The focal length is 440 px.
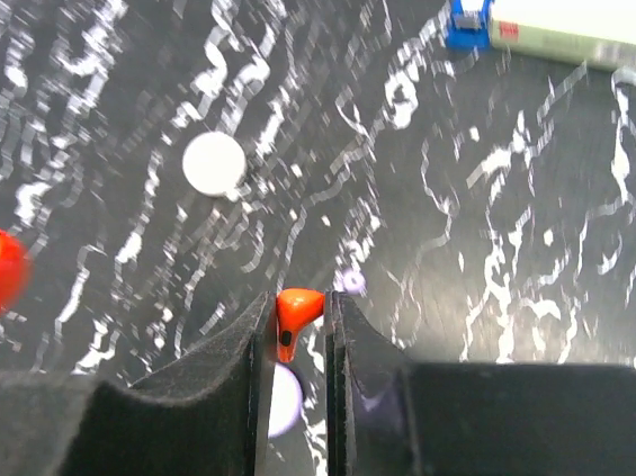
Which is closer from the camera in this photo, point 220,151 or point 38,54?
point 220,151

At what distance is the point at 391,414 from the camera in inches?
1.41

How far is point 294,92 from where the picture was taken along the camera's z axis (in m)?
0.370

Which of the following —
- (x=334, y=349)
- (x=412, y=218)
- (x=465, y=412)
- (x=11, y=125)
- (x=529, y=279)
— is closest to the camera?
(x=465, y=412)

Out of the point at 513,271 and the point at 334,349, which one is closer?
the point at 334,349

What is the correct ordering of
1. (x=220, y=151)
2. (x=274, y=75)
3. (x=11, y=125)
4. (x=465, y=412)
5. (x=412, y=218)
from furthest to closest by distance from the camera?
(x=11, y=125) → (x=274, y=75) → (x=220, y=151) → (x=412, y=218) → (x=465, y=412)

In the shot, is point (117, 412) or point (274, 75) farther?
point (274, 75)

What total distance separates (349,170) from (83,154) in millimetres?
251

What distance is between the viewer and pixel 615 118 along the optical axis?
0.302 meters

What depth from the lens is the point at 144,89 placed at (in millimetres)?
410

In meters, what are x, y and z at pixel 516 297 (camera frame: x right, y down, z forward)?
(0.133, 0.040, 0.292)

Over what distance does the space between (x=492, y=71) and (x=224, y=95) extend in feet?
0.718

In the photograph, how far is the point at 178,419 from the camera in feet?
0.140

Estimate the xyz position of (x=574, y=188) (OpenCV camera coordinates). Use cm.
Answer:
(17.6, -3.4, 29.8)

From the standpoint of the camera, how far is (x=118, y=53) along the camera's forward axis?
0.428m

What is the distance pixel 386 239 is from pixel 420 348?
8.0 cm

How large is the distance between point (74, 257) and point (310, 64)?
0.859 feet

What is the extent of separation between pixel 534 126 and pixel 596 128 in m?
0.040

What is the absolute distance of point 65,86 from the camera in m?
0.435

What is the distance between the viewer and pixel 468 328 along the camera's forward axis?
295 millimetres

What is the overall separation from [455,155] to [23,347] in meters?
0.391

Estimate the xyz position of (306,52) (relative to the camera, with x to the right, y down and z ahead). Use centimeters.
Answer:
(-0.9, -15.6, 37.6)

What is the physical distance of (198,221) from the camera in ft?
1.196
